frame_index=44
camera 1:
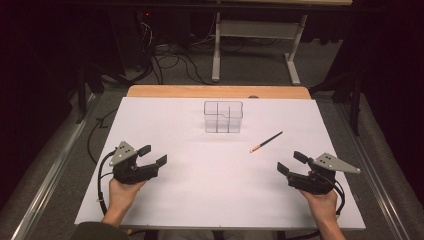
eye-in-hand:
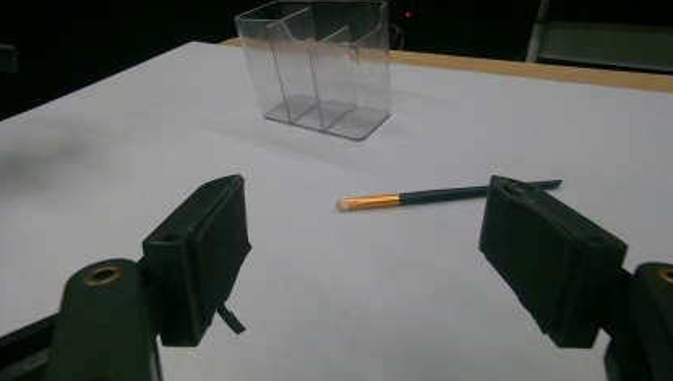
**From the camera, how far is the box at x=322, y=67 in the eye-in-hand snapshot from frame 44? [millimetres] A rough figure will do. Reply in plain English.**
Close to 286 millimetres.

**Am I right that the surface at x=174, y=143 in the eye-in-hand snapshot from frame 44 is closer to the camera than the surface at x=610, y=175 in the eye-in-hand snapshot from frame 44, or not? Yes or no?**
no

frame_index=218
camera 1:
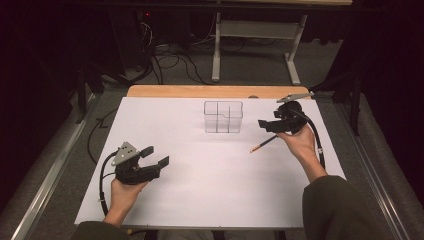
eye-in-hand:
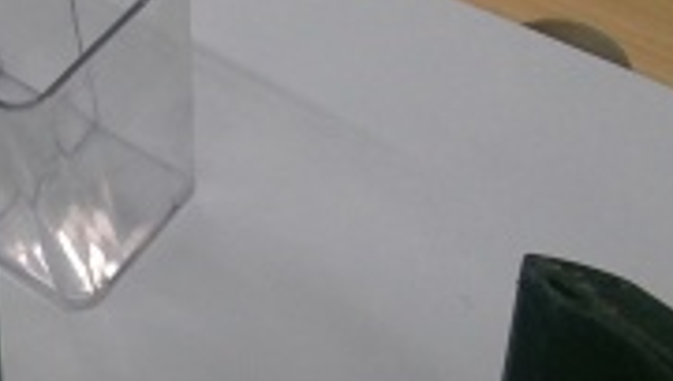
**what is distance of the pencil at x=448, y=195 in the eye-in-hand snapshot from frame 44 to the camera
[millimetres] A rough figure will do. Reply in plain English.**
Estimated at 241 millimetres.

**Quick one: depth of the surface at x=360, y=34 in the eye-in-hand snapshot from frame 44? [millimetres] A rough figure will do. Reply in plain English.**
Approximately 313 millimetres.

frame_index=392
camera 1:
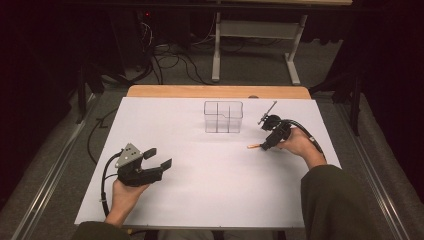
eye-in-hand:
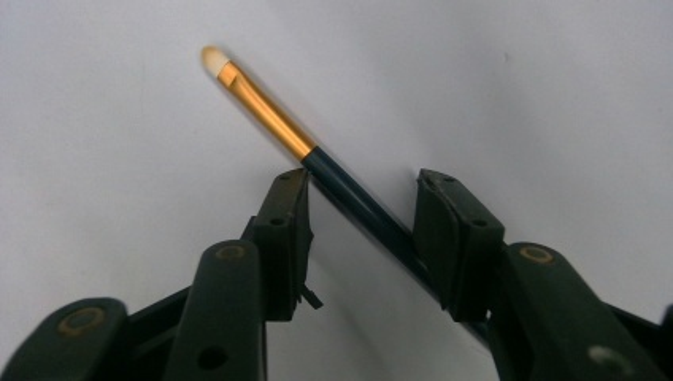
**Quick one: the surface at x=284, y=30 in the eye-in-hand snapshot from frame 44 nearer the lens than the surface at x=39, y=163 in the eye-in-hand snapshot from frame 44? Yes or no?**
yes

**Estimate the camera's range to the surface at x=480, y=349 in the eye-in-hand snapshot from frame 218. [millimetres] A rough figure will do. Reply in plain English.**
About 235 millimetres.

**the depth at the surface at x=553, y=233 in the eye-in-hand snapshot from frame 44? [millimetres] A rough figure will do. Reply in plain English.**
It's 72 millimetres away.

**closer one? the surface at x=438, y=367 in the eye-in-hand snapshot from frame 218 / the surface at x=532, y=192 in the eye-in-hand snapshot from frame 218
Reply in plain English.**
Looks like the surface at x=438, y=367 in the eye-in-hand snapshot from frame 218.

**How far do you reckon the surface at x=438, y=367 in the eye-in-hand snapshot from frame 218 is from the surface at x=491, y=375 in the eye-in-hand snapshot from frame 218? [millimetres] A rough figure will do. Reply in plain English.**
Estimated: 14 millimetres.

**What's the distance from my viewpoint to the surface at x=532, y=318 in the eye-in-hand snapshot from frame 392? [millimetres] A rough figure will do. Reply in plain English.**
Somewhere near 54 millimetres.

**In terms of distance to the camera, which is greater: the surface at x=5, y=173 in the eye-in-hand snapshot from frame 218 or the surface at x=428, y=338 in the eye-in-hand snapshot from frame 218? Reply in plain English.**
My answer is the surface at x=428, y=338 in the eye-in-hand snapshot from frame 218.

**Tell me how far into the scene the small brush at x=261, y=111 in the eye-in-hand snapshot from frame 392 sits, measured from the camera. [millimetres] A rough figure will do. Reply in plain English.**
Approximately 106 millimetres.

